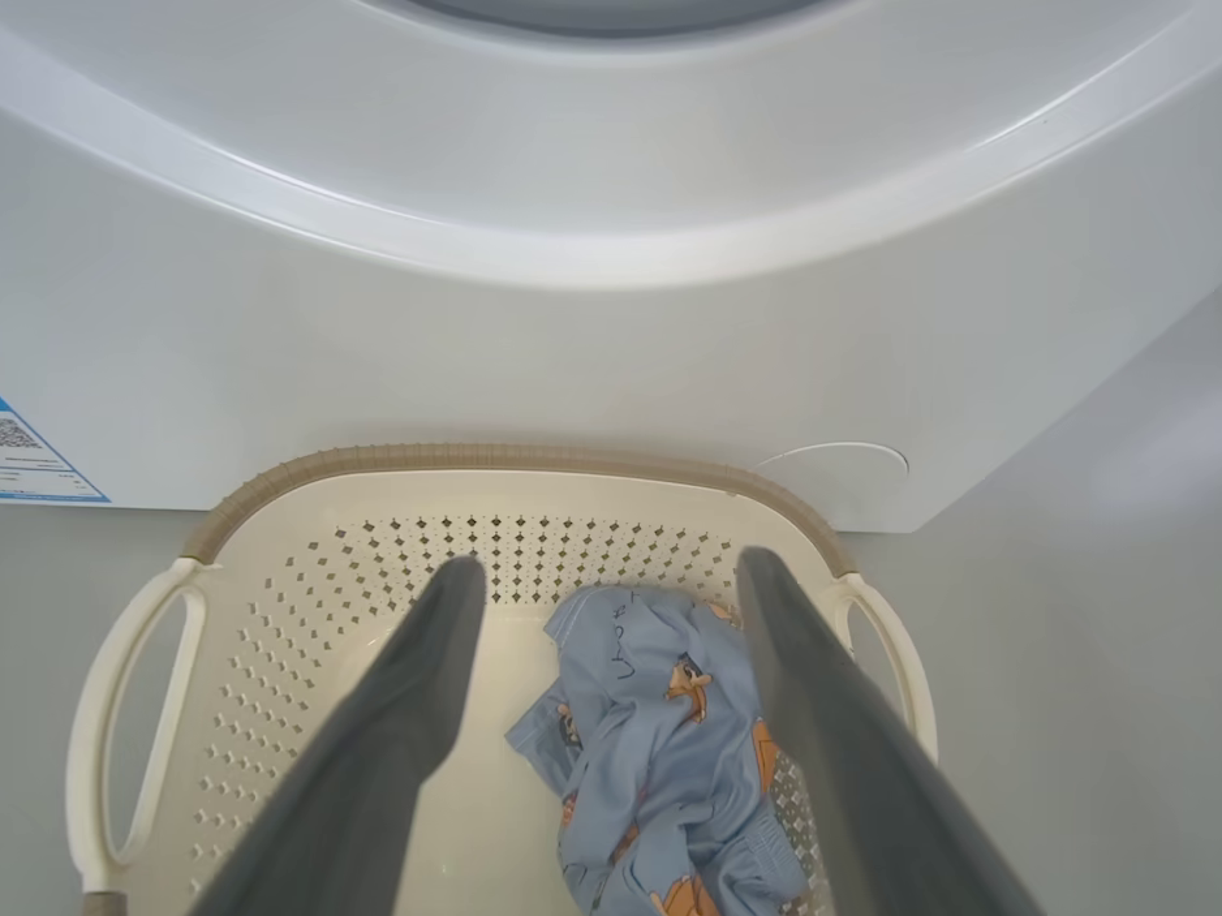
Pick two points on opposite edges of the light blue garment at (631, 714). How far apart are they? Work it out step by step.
True size ≈ 14.9 cm
Endpoints: (599, 586), (675, 884)
Apparent size = sqrt((675 - 599)^2 + (884 - 586)^2) = 308 px
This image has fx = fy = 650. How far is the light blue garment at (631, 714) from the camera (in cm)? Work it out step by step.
Distance = focal length * true size / apparent size = 650 * 14.9 / 308 = 31.4 cm
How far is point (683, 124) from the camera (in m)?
0.20
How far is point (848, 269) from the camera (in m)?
0.24
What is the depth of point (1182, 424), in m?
0.63
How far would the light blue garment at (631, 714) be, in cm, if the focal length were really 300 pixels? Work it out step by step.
Distance = focal length * true size / apparent size = 300 * 14.9 / 308 = 14.5 cm
